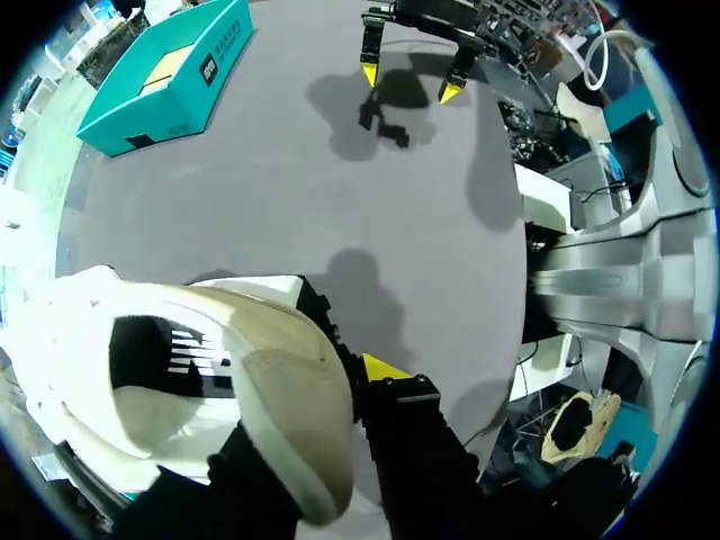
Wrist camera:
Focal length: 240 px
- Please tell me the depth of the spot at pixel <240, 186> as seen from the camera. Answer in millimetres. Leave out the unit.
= 321
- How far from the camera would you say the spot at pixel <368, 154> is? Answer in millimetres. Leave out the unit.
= 346
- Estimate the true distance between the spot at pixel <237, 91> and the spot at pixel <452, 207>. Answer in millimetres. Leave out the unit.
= 455
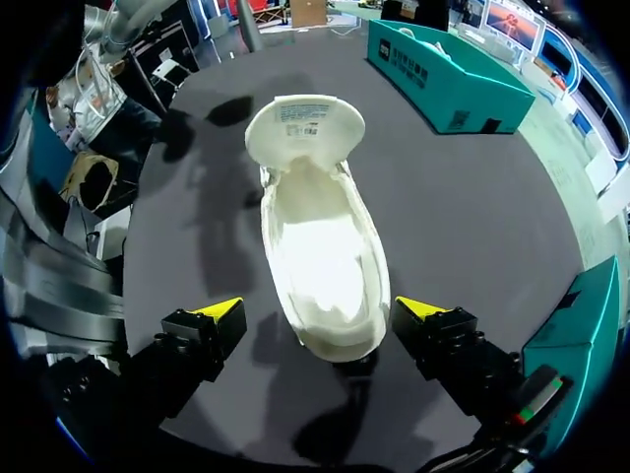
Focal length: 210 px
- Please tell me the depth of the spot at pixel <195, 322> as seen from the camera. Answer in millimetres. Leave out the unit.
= 67
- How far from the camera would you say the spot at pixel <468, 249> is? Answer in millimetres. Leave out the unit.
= 228
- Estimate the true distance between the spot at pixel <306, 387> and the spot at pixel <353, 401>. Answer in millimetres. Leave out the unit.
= 57
